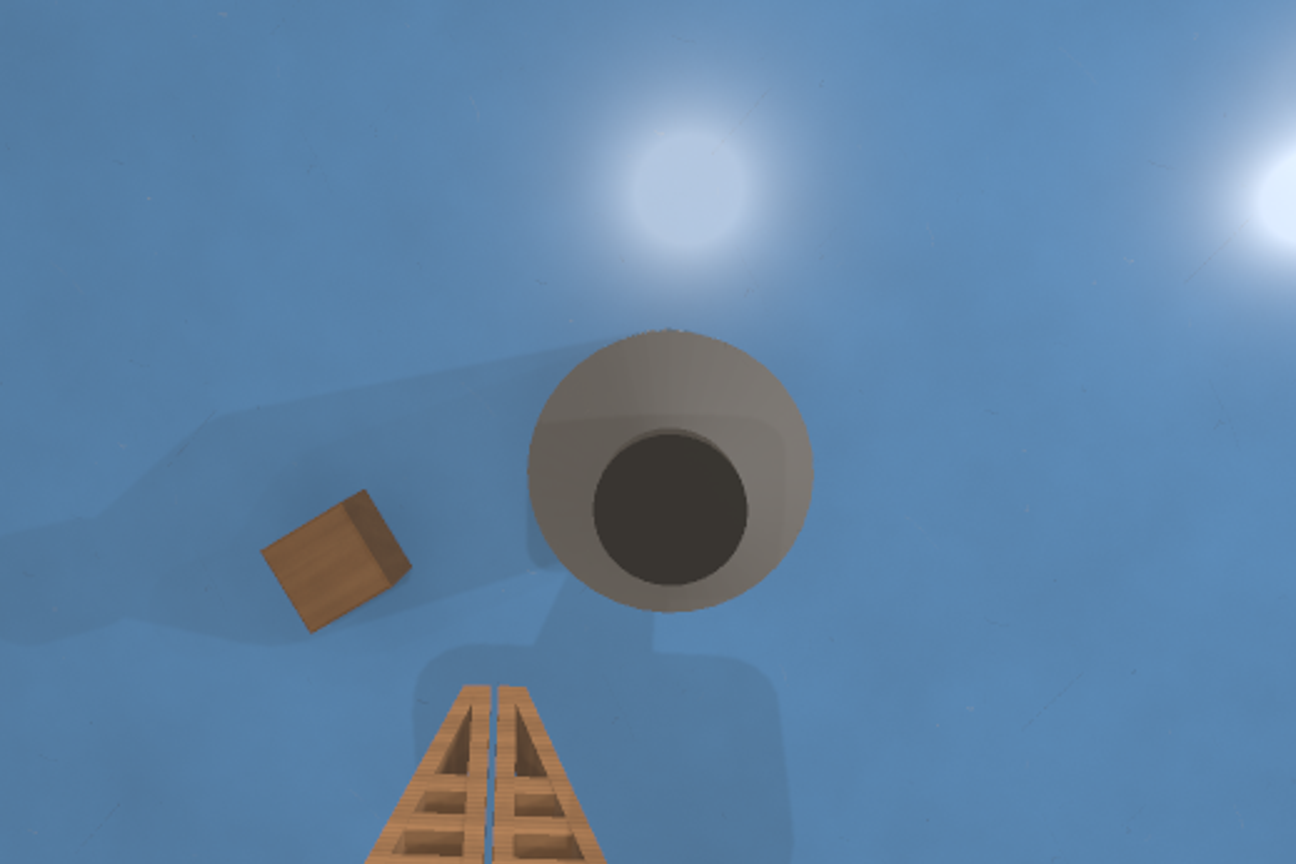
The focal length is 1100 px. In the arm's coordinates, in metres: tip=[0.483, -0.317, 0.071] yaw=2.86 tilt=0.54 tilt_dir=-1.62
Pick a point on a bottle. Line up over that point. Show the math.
Bottle: pixel (670, 475)
Spot straight below the gripper: (580, 515)
Offset right in the picture ≈ 0.019 m
Offset up in the picture ≈ 0.015 m
Picture right, in the arm's axes = (cos(yaw), sin(yaw)) = (cos(2.86), sin(2.86)) = (-0.961, 0.278)
Picture up, in the arm's axes = (-sin(yaw), cos(yaw)) = (-0.278, -0.961)
Move = offset right × picture right + offset up × picture up = 0.019 × (-0.961, 0.278) + 0.015 × (-0.278, -0.961) = (-0.022, -0.009) m
Target = tip + move = (0.483, -0.317) + (-0.022, -0.009) = (0.461, -0.326) m
Length of the move = √((-0.022)² + (-0.009)²) = 0.024 m
Lined up already (within 0.02 m)? 0.024 ≥ 0.02, so no
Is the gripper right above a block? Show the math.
Block: pixel (338, 560)
Spot straight below the gripper: (580, 515)
Offset right in the picture ≈ -0.088 m
Offset up in the picture ≈ -0.040 m
Picture right, in the arm's axes = (cos(yaw), sin(yaw)) = (cos(2.86), sin(2.86)) = (-0.961, 0.278)
Picture up, in the arm's axes = (-sin(yaw), cos(yaw)) = (-0.278, -0.961)
Move = offset right × picture right + offset up × picture up = -0.088 × (-0.961, 0.278) + (-0.040) × (-0.278, -0.961) = (0.096, 0.014) m
Target = tip + move = (0.483, -0.317) + (0.096, 0.014) = (0.579, -0.303) m
Length of the move = √(0.096² + 0.014²) = 0.097 m
Lined up (within 0.02 m)? 0.097 ≥ 0.02, so no
